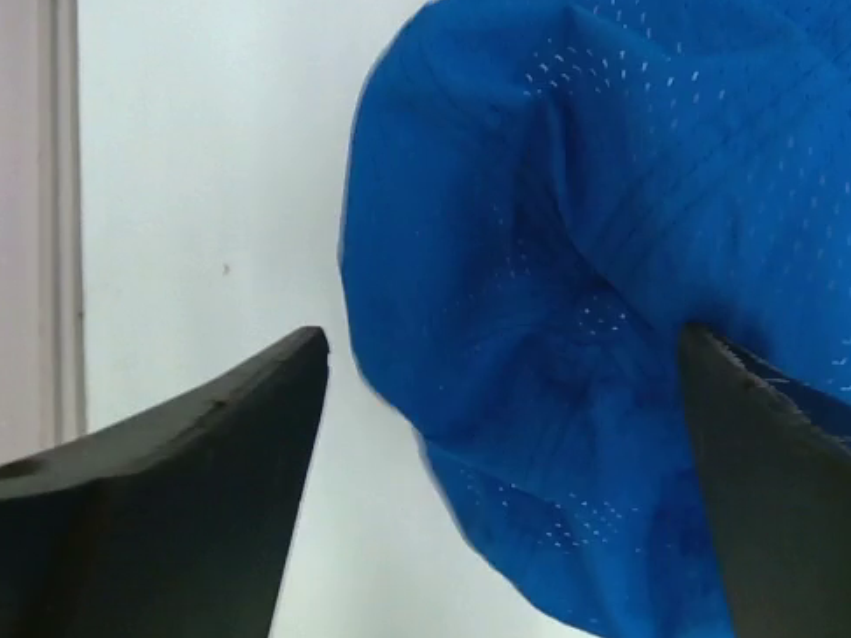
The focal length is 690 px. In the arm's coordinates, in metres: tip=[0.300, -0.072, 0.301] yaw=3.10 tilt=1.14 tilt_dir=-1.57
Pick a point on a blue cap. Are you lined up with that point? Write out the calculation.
Blue cap: pixel (661, 128)
Spot straight below the gripper: (506, 346)
Error right in the image ≈ 0.034 m
Error up in the image ≈ 0.039 m
Image right, in the arm's axes = (cos(yaw), sin(yaw)) = (cos(3.10), sin(3.10)) = (-0.999, 0.042)
Image up, in the arm's axes = (-sin(yaw), cos(yaw)) = (-0.042, -0.999)
Move = error right * image right + error up * image up = 0.034 * (-0.999, 0.042) + 0.039 * (-0.042, -0.999) = (-0.036, -0.038) m
New position = tip + move = (0.300, -0.072) + (-0.036, -0.038) = (0.264, -0.110) m
Length of the move = sqrt((-0.036)^2 + (-0.038)^2) = 0.052 m
Lined up (within 0.02 m)? 0.052 >= 0.02, so no
